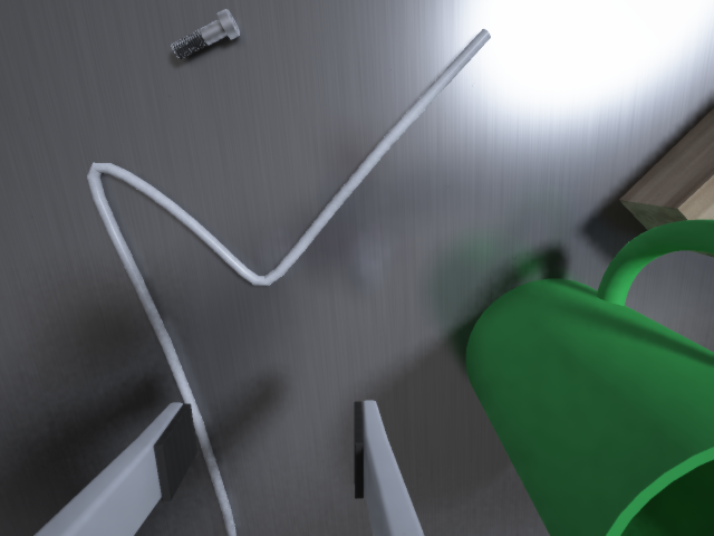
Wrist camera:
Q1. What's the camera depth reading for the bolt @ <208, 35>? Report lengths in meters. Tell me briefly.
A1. Depth: 0.146 m.

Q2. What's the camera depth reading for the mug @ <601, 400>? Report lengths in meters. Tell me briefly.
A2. Depth: 0.105 m.

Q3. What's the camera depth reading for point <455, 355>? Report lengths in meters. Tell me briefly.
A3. Depth: 0.189 m.

